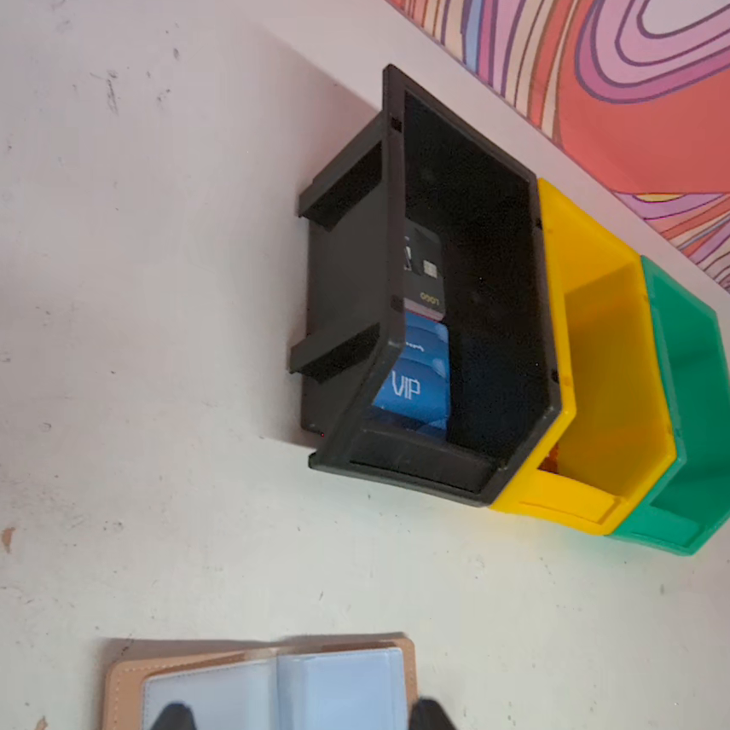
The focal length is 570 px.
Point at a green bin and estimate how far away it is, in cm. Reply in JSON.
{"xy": [703, 489], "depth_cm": 43.8}
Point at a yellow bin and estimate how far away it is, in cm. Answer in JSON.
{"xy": [606, 450], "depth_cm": 38.2}
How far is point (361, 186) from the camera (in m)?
0.284
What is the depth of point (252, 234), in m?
0.304
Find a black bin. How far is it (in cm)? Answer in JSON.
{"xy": [419, 173], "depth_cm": 32.6}
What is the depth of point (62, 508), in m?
0.218
